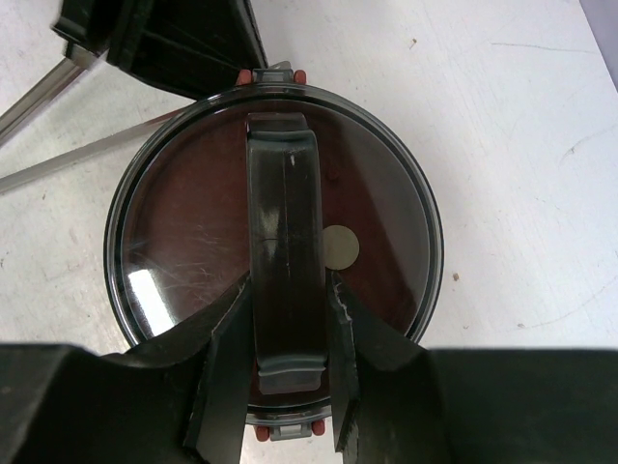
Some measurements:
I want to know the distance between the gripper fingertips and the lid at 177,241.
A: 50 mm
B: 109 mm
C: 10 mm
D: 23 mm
A
